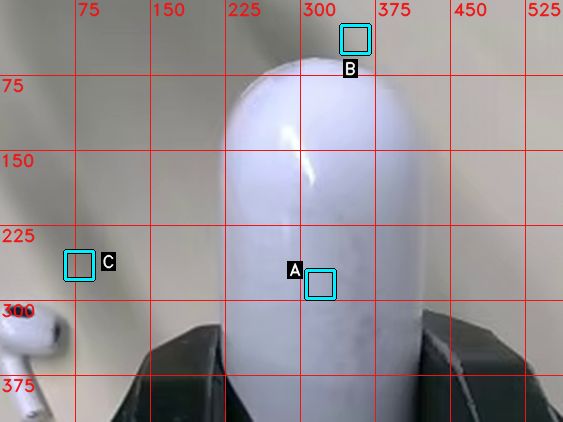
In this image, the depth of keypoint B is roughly 23.9 centimeters.
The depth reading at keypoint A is 7.7 centimeters.
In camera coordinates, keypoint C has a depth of 21.9 centimeters.
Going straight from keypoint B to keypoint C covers 9.9 centimeters.
